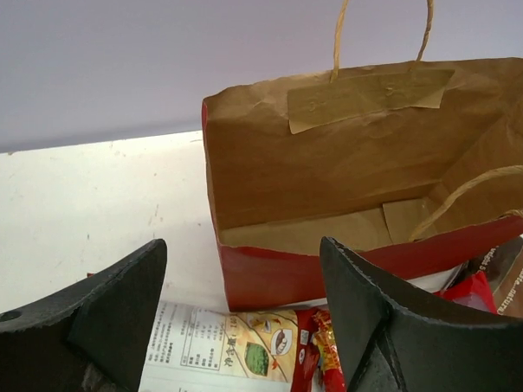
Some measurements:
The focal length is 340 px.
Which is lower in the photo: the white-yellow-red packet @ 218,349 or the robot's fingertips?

the white-yellow-red packet @ 218,349

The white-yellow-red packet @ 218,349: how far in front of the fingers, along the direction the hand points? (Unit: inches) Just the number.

0.9

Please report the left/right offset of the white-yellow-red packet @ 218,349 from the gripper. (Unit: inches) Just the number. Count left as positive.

1.4

